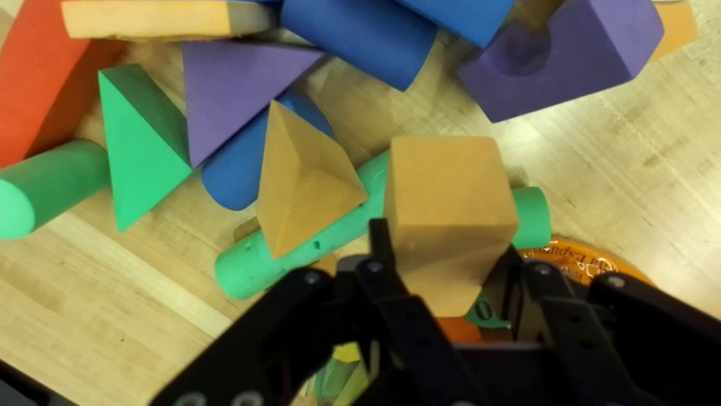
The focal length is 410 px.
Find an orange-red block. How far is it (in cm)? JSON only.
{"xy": [51, 64], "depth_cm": 22.9}
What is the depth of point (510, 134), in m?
0.250
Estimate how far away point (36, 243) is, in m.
0.324
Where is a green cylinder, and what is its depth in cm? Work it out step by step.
Location: (48, 182)
Edges: (37, 155), (60, 213)
Apparent size = √((60 - 37)² + (213 - 155)²) = 62 px
Real size ≈ 3.6 cm
Depth = focal length · real size / apparent size = 410 · 3.6 / 62 = 23.8 cm
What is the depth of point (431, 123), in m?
0.252
